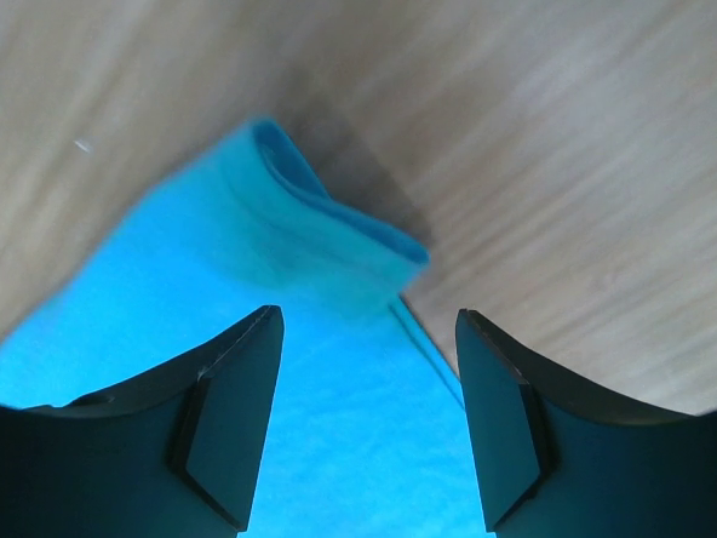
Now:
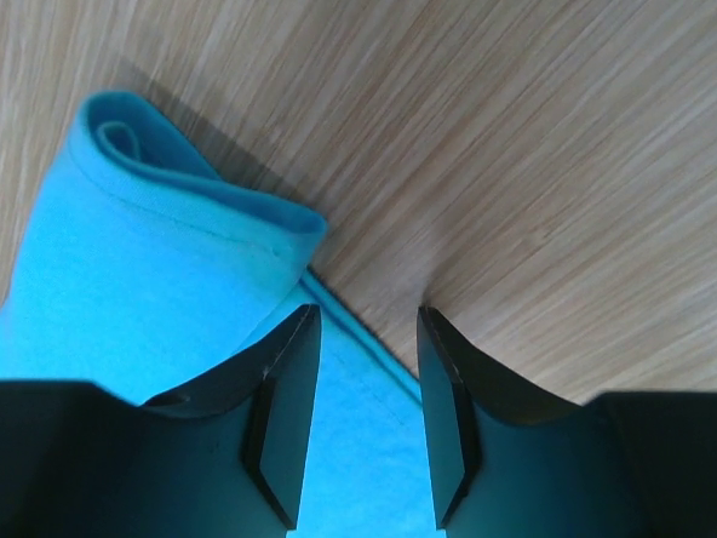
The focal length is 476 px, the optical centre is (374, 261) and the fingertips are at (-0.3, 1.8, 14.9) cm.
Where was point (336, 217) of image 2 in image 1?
[438, 249]
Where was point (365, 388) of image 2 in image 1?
[421, 403]
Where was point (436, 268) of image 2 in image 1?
[516, 298]
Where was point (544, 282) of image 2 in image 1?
[602, 315]
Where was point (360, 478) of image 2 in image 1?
[392, 487]
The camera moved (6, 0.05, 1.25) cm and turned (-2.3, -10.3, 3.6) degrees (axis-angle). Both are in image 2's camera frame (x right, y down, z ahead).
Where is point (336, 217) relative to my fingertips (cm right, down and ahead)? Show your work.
Match in image 1: (438, 249)
Lens distortion: small
With the camera's turn undone = (438, 249) rotated by (2.3, 10.3, -3.6) degrees = (527, 222)
Disparity in x = 527 − 336 = 191 px
Pixels from centre = 527 − 374 = 153 px
Depth = (focal length × move right − pixels from centre × move ahead) ÷ disparity = (476 × 6 − 153 × 1.25) ÷ 191 = (2856 − 191.25) ÷ 191 = 2664.75 ÷ 191 = 14.0 cm
Right of the camera = (x − centre x) × depth ÷ focal length = (336 − 374) × 14.0 ÷ 476 = -1.1 cm
Down from the camera = (y − centre y) × depth ÷ focal length = (217 − 261) × 14.0 ÷ 476 = -1.3 cm
Offset = (right, down, depth) − fingertips = (-1.1, -1.3, 14.0) − (-0.3, 1.8, 14.9) = (-0.8, -3.1, -0.9) cm
Is that point where the fingertips would close? no
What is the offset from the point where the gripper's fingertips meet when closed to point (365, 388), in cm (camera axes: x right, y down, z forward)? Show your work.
Match in image 1: (421, 403)
Lens distortion: small
With the camera's turn undone = (421, 403) rotated by (2.3, 10.3, -3.6) degrees = (517, 381)
Disparity in x = 517 − 365 = 152 px
Pixels from centre = 517 − 374 = 143 px
Depth = (focal length × move right − pixels from centre × move ahead) ÷ disparity = (476 × 6 − 143 × 1.25) ÷ 152 = (2856 − 178.75) ÷ 152 = 2677.25 ÷ 152 = 17.6 cm
Right of the camera = (x − centre x) × depth ÷ focal length = (365 − 374) × 17.6 ÷ 476 = -0.3 cm
Down from the camera = (y − centre y) × depth ÷ focal length = (388 − 261) × 17.6 ÷ 476 = 4.7 cm
Offset = (right, down, depth) − fingertips = (-0.3, 4.7, 17.6) − (-0.3, 1.8, 14.9) = (0.0, 2.9, 2.7) cm
Is that point where the fingertips would close? no
